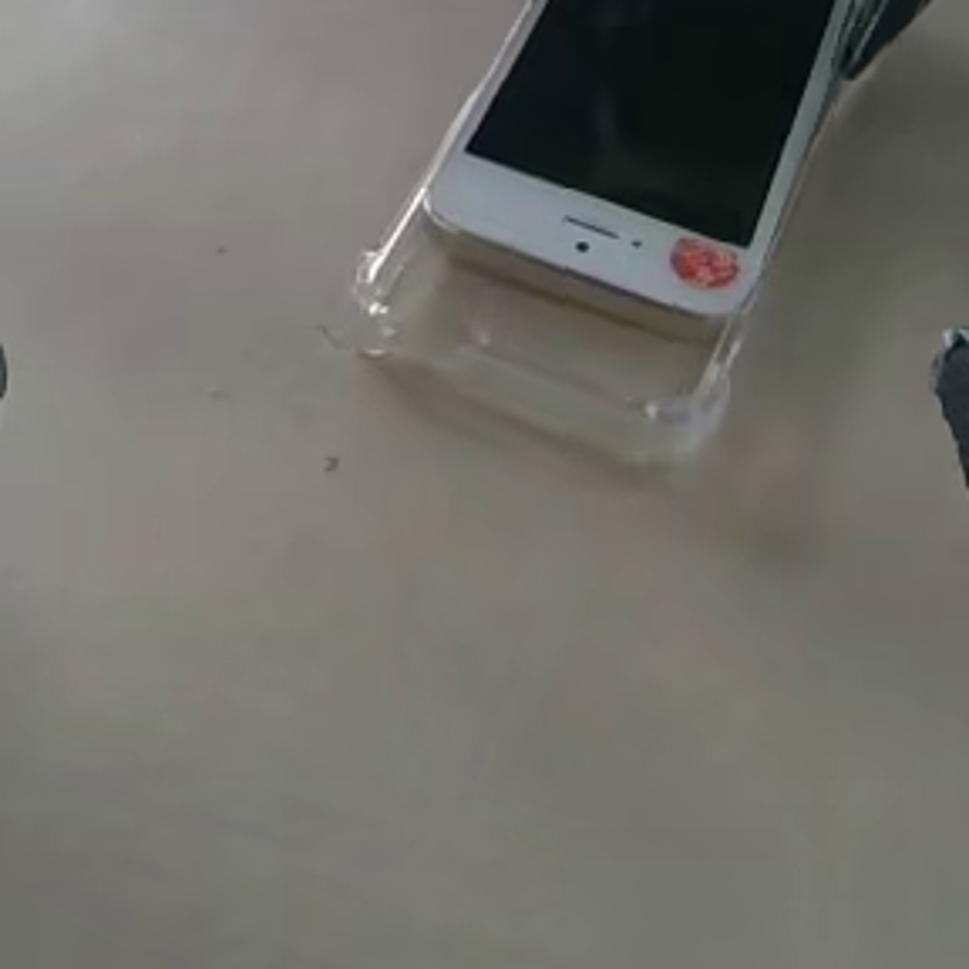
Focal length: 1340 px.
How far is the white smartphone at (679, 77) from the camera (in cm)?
24.5
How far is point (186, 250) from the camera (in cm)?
21.3
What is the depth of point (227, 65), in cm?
24.6
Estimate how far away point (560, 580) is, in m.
0.18
